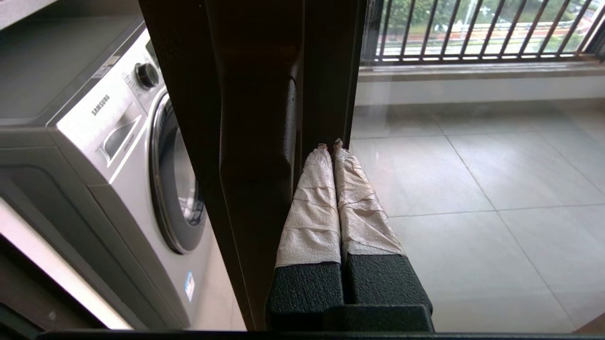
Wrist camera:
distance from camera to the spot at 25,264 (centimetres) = 38
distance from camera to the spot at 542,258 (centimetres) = 130
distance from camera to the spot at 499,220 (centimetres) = 143
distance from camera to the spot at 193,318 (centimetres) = 104
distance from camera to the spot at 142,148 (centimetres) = 71
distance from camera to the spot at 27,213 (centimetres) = 39
